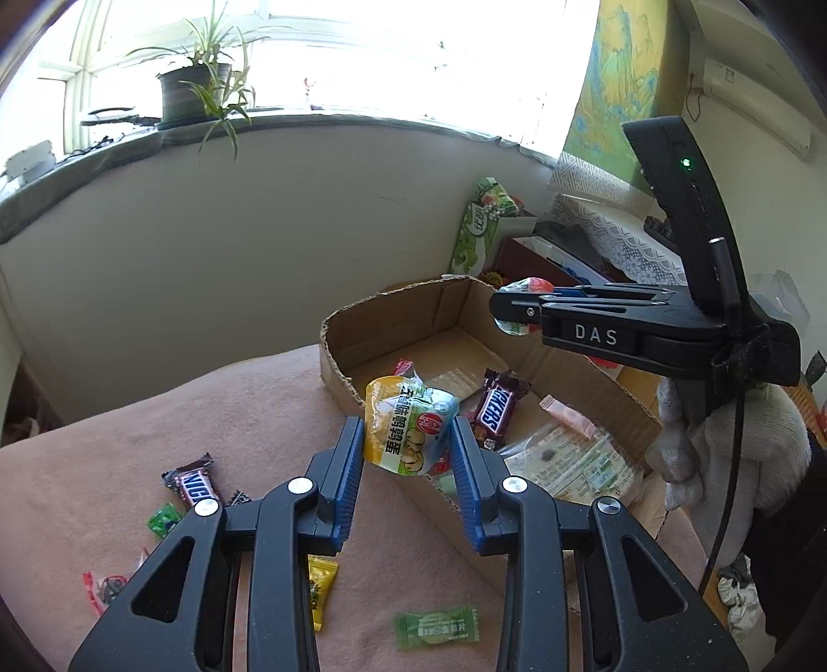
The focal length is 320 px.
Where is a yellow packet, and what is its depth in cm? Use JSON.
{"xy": [409, 416], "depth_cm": 11.3}
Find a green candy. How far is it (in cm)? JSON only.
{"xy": [165, 519], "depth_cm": 13.6}
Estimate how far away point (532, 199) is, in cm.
93.4
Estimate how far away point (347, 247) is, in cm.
69.2
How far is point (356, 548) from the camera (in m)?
0.163
